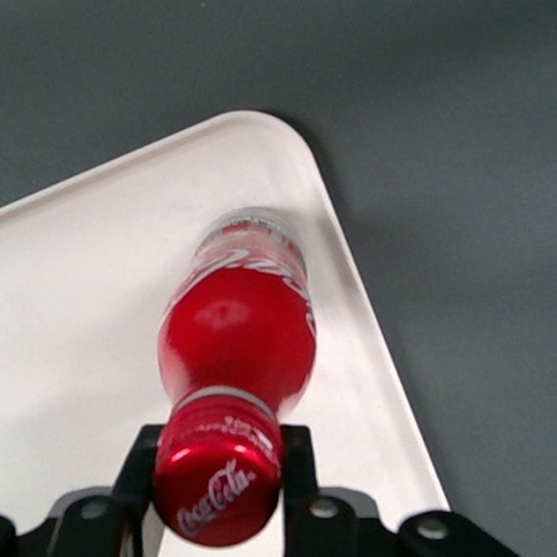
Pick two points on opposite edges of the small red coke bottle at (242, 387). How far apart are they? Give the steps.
True size ≈ 4.0 cm
Endpoints: (159, 365), (293, 401)
Size in pixels = √((293 - 159)² + (401 - 365)²) = 139 px
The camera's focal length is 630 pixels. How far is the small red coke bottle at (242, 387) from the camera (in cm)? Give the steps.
Depth = focal length × true size / size in pixels = 630 × 4.0 / 139 = 18.1 cm
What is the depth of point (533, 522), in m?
0.322
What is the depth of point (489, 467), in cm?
31.9
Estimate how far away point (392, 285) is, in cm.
30.8
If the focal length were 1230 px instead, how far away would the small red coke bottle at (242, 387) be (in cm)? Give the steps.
Depth = focal length × true size / size in pixels = 1230 × 4.0 / 139 = 35.4 cm
